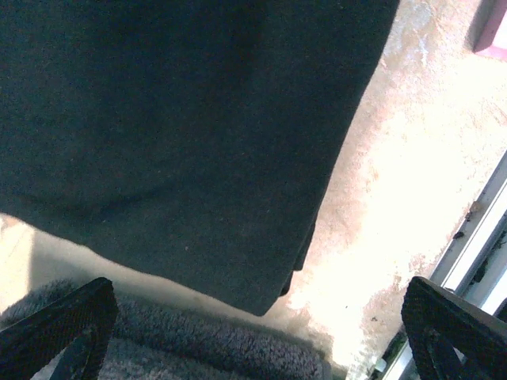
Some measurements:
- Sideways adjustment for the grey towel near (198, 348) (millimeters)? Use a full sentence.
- The left/right gap between the gripper fingers and the grey towel near (198, 348) measures 33 millimeters left.
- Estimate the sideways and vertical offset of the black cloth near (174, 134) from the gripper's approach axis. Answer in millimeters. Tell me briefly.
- The gripper should go 44 millimeters left and 23 millimeters up.
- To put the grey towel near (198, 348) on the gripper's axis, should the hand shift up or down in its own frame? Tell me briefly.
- Go down.
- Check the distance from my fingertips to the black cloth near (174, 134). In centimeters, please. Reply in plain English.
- Straight-line range from the fingertips to the black cloth near (174, 134): 9.8 centimeters.
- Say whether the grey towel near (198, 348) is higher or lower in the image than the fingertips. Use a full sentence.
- The grey towel near (198, 348) is lower in the image.
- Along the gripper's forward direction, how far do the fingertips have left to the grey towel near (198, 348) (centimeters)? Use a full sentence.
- Measured along the approach axis, the fingertips are short of the grey towel near (198, 348) by 4.1 centimeters.
